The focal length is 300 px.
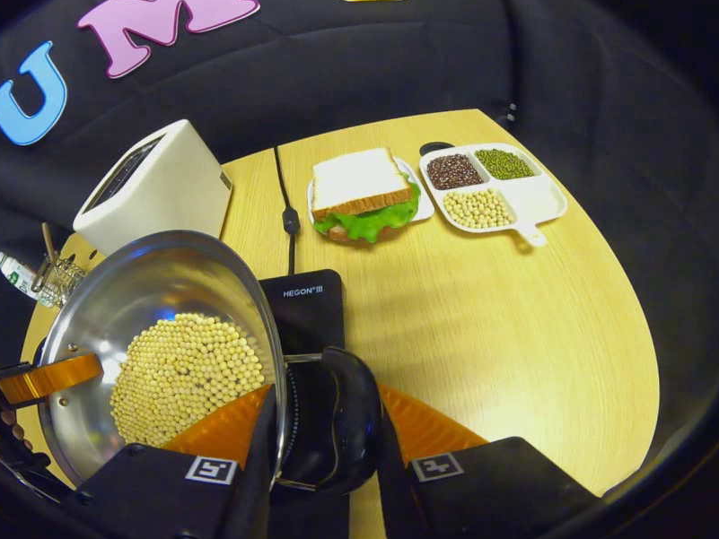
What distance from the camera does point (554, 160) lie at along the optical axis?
23.76 inches

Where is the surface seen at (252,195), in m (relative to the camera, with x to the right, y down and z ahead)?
(-0.160, -0.128, 0.411)

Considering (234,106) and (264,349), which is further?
(234,106)

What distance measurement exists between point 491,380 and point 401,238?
0.179 metres

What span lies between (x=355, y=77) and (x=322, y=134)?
20.6 centimetres

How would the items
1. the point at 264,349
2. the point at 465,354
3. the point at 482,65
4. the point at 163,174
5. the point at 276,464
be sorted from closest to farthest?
the point at 276,464, the point at 264,349, the point at 465,354, the point at 163,174, the point at 482,65

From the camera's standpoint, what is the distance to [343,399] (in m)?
0.111

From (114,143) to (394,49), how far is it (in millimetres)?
711

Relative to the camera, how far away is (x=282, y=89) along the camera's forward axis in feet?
1.623

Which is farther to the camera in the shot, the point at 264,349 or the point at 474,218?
the point at 474,218

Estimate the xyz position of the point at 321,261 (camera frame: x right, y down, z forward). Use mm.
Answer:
(-39, -9, 302)

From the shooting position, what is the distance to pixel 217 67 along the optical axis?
406mm

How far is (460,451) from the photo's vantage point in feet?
0.223

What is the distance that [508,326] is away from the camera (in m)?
0.220

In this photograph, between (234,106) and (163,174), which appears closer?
(163,174)

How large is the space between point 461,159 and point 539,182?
107mm

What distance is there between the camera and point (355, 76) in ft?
1.646

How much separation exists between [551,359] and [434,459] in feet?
0.616

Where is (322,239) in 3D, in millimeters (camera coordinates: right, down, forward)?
(-40, -37, 320)

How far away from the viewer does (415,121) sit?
442 millimetres

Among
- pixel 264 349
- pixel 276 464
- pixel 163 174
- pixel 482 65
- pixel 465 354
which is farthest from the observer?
pixel 482 65

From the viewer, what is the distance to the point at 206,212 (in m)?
0.340

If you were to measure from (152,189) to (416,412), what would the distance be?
31.7cm
